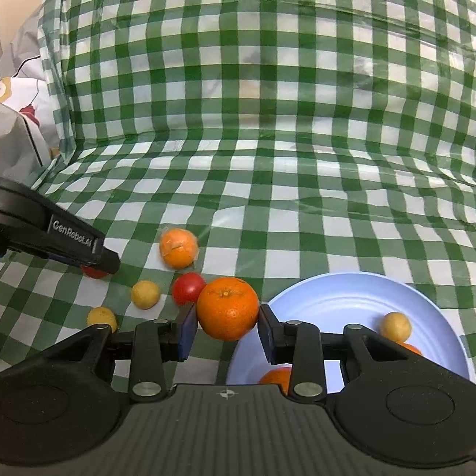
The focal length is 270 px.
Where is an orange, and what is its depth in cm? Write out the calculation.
Location: (227, 306)
Opposite edges: (227, 277), (227, 341)
Span in the image = 341 - 277 = 64 px
True span ≈ 3.3 cm
Distance from the camera = focal length × true span / span in the image = 270 × 3.3 / 64 = 13.9 cm
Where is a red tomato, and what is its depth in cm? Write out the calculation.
Location: (188, 286)
Opposite edges: (177, 304), (196, 273)
Span in the image = √((196 - 177)² + (304 - 273)²) = 36 px
True span ≈ 3.2 cm
Distance from the camera = focal length × true span / span in the image = 270 × 3.2 / 36 = 24.0 cm
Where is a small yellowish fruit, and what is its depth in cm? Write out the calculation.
Location: (145, 293)
Opposite edges: (135, 284), (155, 304)
Span in the image = √((155 - 135)² + (304 - 284)²) = 28 px
True span ≈ 2.5 cm
Distance from the camera = focal length × true span / span in the image = 270 × 2.5 / 28 = 24.1 cm
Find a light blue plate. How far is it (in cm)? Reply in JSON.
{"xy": [331, 301], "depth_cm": 21.8}
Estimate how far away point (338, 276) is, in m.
0.217
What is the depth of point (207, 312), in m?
0.131
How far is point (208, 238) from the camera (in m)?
0.288
